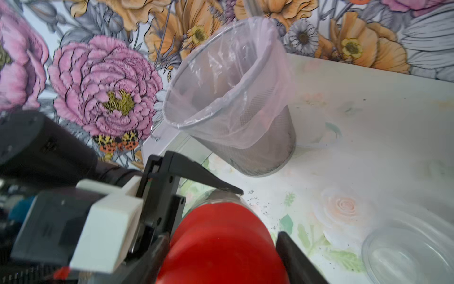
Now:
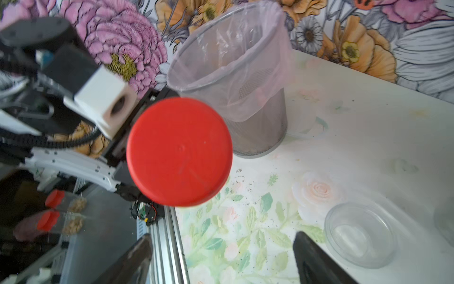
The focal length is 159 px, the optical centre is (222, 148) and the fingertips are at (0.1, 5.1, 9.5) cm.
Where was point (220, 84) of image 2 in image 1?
[219, 116]
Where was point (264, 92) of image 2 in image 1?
[268, 113]
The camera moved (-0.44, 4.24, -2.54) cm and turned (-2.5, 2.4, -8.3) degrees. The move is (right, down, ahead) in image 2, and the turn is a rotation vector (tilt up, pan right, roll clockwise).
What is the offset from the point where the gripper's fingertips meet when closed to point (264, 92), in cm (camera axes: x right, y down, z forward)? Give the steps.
Match in image 1: (268, 113)
Lens distortion: small, but non-square pixels can throw off triangulation
Estimated depth: about 30.4 cm
Right of the camera: about 8.0 cm
Down from the camera: about -9.9 cm
From the fingertips = (right, down, depth) - fingertips = (8.0, -9.9, 30.4) - (0.1, 5.1, 9.5) = (7.9, -15.0, 20.9) cm
Between the fingers? no
